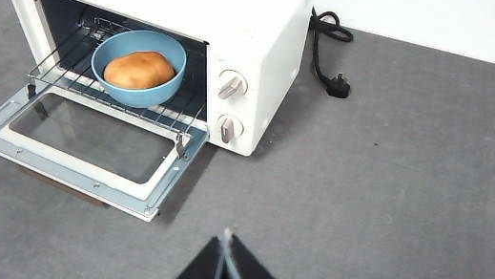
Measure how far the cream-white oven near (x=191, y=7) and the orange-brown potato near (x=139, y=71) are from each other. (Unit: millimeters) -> 99 mm.
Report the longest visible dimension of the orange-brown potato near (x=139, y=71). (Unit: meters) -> 0.09 m.
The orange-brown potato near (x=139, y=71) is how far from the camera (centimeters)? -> 53 cm.
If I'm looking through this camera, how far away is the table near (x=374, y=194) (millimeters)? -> 604 mm.
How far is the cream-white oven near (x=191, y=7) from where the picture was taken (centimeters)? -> 51 cm.
